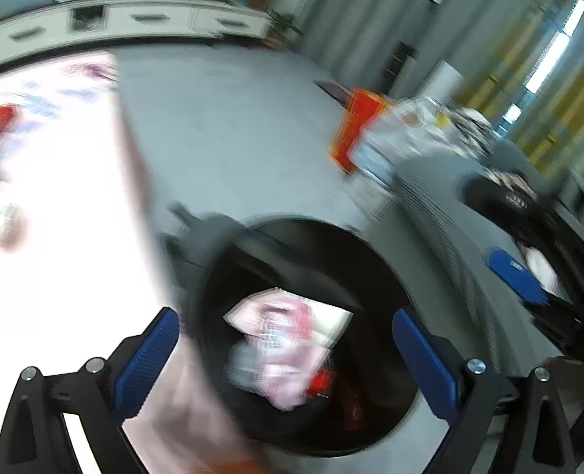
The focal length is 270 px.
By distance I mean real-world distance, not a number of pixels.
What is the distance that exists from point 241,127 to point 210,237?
2.550 feet

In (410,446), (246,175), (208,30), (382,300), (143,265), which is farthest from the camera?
(208,30)

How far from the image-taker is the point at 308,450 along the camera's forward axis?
5.34 inches

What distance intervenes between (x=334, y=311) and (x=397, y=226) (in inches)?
17.21

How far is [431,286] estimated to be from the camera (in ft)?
2.04

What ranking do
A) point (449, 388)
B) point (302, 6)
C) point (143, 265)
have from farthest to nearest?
point (302, 6) → point (143, 265) → point (449, 388)

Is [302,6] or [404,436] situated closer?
[404,436]

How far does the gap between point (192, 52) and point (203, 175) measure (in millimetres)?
1222

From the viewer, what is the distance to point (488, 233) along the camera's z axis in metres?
0.52

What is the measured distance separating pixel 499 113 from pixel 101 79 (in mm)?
1839

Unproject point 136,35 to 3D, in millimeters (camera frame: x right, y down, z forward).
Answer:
(-972, -1277, 1136)

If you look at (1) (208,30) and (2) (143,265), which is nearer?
(2) (143,265)

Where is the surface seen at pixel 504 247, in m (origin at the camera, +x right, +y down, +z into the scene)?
(0.540, 0.028, 0.528)

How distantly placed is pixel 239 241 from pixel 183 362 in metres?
0.11

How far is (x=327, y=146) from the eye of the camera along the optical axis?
1225 millimetres

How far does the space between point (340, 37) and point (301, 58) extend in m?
0.42

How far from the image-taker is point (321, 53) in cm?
202.8

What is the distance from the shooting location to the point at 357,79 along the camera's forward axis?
1.87m

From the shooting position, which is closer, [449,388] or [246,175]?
[449,388]

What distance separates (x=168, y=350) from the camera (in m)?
0.10

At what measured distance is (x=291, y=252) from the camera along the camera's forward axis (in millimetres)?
287

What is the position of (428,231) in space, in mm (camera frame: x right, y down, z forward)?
(307, -12, 555)

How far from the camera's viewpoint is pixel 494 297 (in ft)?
1.47
